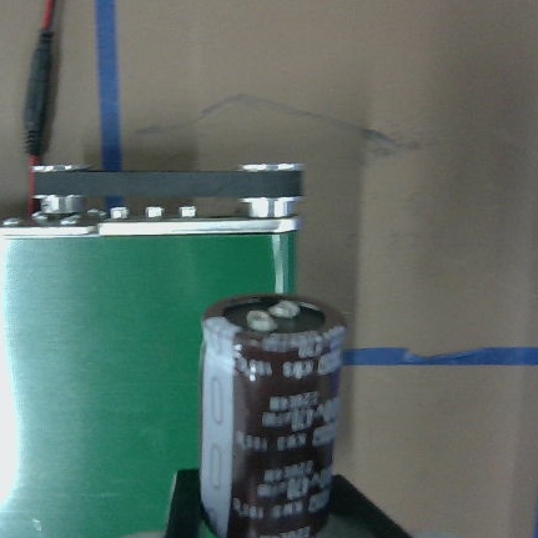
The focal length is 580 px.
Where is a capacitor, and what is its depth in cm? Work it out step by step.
Location: (271, 366)
Edges: (202, 424), (336, 428)
Apparent size = √((336 - 202)² + (428 - 424)²) = 134 px
Actual size ≈ 3.0 cm
Distance = focal length · actual size / apparent size = 580 · 3.0 / 134 = 13.0 cm
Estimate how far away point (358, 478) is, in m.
0.317
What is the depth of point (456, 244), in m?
0.284
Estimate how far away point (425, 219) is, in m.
0.282
